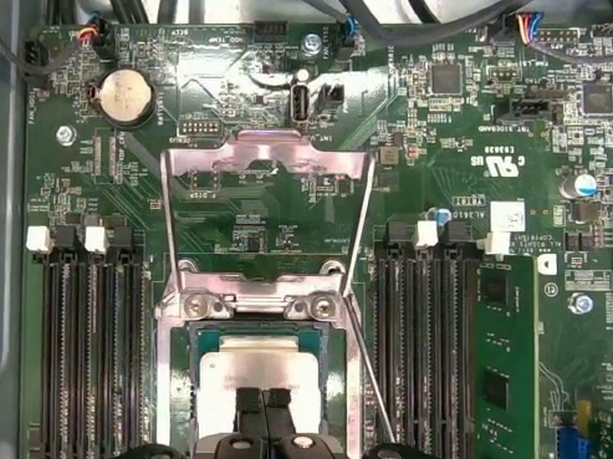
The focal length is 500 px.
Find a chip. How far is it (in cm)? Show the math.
Pixel: (596, 93)
Opposite edges: (598, 82), (598, 113)
Apparent size = 113 - 82 = 31 px
True size ≈ 1.2 cm
Depth = focal length · true size / apparent size = 500 · 1.2 / 31 = 19.4 cm
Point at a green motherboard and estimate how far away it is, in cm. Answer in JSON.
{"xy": [491, 144], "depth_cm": 18.7}
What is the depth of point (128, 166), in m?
0.19
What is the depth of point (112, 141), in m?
0.19
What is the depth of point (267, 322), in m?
0.18
